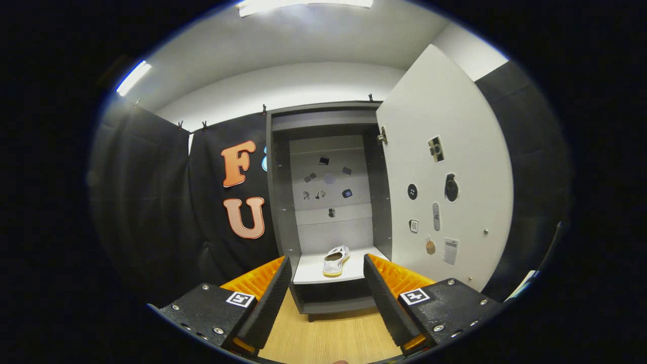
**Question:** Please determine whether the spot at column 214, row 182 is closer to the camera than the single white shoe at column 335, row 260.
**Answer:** No.

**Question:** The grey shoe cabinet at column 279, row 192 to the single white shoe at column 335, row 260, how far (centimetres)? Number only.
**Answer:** 32.9

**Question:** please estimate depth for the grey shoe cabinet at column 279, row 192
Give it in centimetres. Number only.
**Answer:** 48.7

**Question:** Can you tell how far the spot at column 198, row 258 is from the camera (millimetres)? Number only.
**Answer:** 659

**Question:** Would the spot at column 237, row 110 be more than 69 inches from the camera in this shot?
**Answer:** No.

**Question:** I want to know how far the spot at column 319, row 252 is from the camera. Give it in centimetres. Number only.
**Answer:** 70.3

